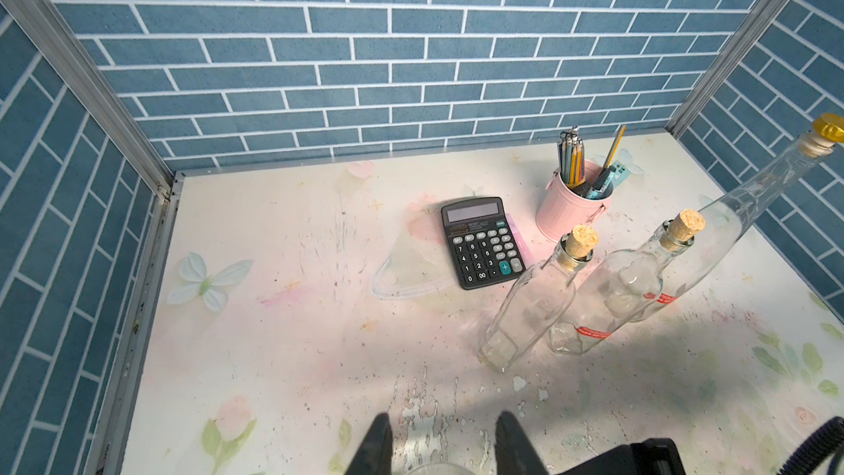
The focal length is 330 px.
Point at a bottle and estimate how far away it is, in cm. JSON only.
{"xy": [542, 293], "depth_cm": 32.4}
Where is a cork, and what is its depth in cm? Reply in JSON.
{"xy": [687, 223], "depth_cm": 29.5}
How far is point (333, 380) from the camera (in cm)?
44.7
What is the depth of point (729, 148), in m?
0.77
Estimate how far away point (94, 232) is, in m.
0.48
